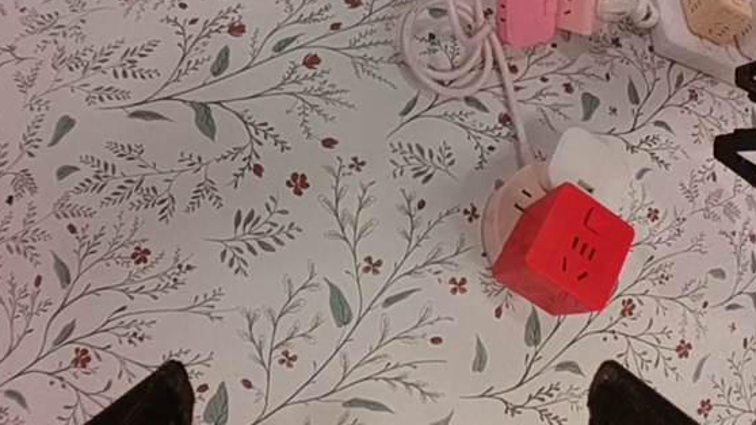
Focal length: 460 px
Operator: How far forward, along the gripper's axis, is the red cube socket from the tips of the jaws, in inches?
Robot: roughly 5.5 inches
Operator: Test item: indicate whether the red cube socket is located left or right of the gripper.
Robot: right
